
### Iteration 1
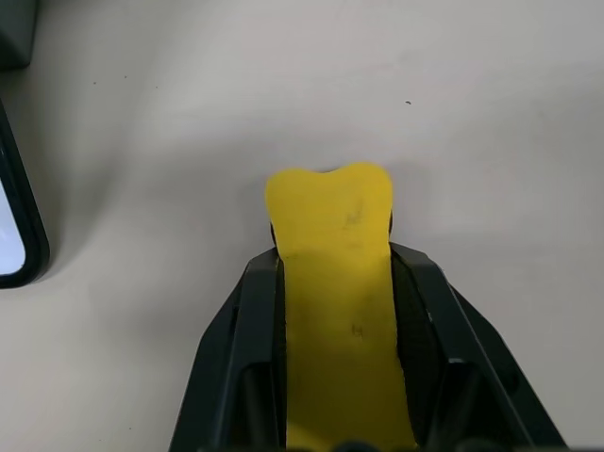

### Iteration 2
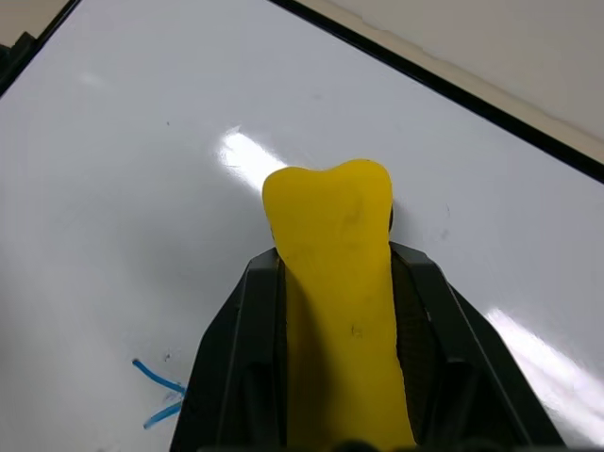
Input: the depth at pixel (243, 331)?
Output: 6.7 cm
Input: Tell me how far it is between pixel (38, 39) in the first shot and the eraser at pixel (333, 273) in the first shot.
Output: 12.0 cm
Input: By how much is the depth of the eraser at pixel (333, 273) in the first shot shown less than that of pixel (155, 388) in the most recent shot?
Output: 3.2 cm

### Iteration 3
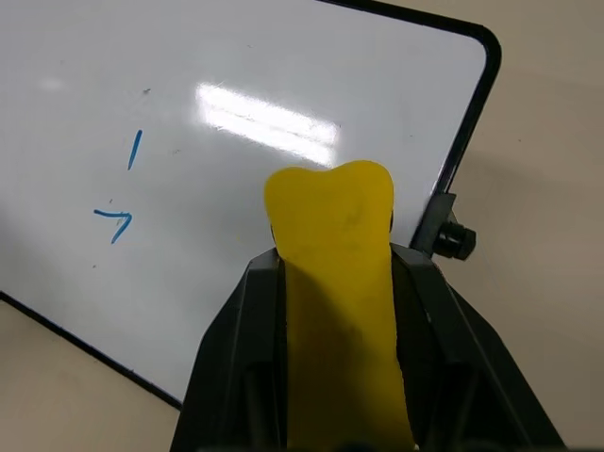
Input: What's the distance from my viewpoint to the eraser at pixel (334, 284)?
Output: 8.6 cm
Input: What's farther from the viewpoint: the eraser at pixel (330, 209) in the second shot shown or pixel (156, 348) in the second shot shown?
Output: pixel (156, 348) in the second shot shown
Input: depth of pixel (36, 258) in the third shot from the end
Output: 9.7 cm

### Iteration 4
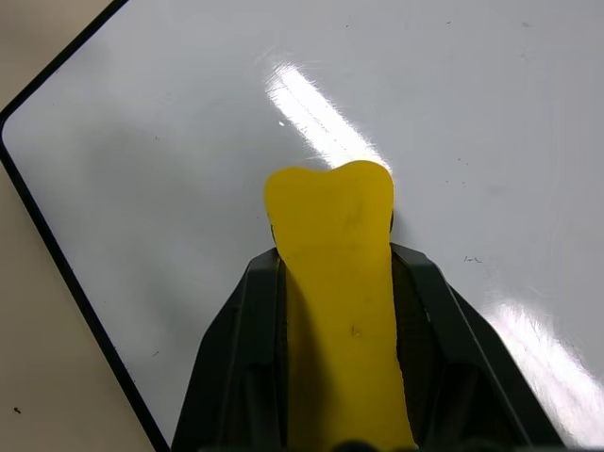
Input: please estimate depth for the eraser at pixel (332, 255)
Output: 8.8 cm
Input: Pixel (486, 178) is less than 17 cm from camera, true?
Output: yep
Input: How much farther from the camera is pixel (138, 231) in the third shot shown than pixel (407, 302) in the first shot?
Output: 7.5 cm
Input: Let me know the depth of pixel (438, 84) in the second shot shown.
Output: 11.8 cm

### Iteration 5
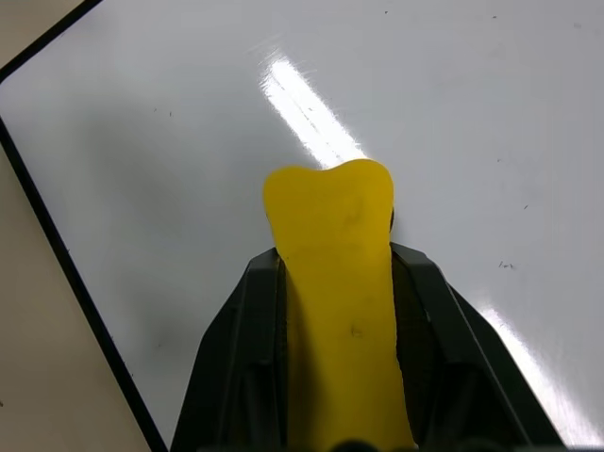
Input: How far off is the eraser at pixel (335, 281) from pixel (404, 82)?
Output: 7.6 cm
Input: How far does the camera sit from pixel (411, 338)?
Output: 7.7 cm
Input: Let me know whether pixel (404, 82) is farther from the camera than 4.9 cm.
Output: yep
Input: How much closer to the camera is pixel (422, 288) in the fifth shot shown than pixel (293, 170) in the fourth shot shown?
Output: 2.4 cm
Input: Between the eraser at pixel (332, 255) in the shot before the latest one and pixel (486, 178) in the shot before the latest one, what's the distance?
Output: 5.9 cm
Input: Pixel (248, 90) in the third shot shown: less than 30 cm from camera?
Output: yep
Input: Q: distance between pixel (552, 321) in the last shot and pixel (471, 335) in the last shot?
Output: 5.3 cm
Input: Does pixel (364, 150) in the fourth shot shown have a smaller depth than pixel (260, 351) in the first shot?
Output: nope
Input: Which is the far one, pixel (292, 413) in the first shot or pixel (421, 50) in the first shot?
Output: pixel (421, 50) in the first shot
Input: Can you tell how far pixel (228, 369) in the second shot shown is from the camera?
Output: 6.3 cm
